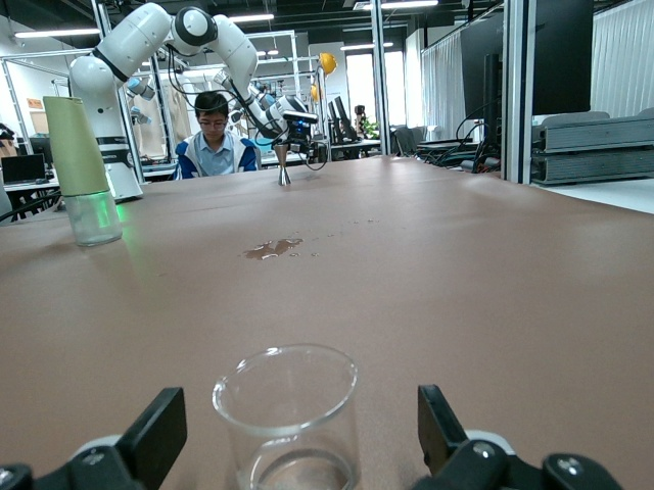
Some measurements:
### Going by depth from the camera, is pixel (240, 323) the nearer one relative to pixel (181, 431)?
No.

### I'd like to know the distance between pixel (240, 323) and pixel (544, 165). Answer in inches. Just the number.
29.6

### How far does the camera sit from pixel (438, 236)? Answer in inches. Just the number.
19.8

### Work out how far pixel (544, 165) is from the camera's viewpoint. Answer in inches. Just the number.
32.1

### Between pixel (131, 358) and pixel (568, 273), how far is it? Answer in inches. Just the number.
14.4

